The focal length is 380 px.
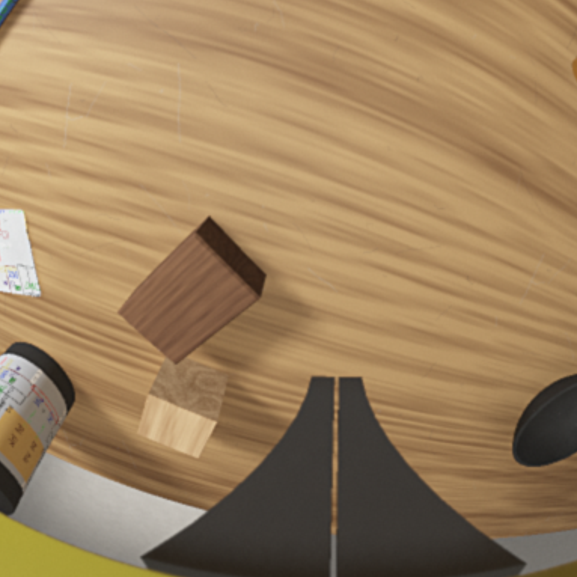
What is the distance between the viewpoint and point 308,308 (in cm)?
19.2

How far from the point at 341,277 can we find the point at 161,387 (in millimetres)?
107

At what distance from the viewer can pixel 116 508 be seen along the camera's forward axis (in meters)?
2.01

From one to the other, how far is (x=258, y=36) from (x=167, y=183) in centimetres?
7.6

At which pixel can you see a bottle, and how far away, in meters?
[2,430], 0.166 meters

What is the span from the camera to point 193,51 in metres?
0.14

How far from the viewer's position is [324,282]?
185 millimetres

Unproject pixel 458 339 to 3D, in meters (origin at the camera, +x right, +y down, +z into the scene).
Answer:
(0.094, 0.029, 0.197)

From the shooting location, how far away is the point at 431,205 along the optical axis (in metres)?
0.16

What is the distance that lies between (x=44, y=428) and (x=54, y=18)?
22.7 centimetres

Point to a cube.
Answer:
(183,406)

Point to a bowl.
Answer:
(565, 418)

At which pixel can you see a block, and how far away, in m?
[195,293], 0.164 m

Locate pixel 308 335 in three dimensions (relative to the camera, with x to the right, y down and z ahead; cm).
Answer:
(1.0, 2.5, 20.0)

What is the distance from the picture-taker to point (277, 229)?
174 mm

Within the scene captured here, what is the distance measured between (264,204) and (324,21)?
84mm

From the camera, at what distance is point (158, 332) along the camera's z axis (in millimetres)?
176

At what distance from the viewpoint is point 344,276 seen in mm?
183
